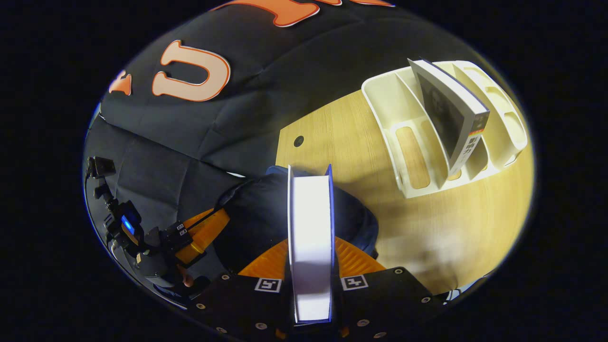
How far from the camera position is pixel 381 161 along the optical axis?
14.82 inches

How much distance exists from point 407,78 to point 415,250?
16.65 inches

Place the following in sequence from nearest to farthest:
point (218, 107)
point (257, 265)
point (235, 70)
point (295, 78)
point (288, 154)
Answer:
point (257, 265) < point (235, 70) < point (295, 78) < point (218, 107) < point (288, 154)

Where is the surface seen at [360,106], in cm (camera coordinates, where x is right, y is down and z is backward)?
(19.4, -27.5, -46.7)

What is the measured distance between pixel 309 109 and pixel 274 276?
653 mm

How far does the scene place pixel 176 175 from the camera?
0.584 m

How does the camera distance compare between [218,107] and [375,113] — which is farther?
[218,107]

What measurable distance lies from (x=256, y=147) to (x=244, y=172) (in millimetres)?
198

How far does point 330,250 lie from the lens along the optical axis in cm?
10.9

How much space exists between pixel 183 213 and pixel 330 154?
32.42 inches

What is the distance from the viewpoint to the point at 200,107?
0.429m

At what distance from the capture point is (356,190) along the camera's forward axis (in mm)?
402

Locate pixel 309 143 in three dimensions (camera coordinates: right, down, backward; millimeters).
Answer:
(13, -140, -586)

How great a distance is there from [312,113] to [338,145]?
24.9cm

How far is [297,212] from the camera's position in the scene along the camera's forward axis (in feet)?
0.405

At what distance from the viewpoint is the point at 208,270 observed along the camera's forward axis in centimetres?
53.3

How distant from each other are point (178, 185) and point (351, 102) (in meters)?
0.927

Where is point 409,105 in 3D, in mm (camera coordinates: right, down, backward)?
(248, -188, -267)

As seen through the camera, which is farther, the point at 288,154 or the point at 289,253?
the point at 288,154

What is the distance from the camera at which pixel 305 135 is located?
24.23 inches

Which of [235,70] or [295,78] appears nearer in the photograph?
[235,70]

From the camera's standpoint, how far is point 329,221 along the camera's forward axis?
119 millimetres

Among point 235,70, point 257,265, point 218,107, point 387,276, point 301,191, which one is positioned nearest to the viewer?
point 387,276
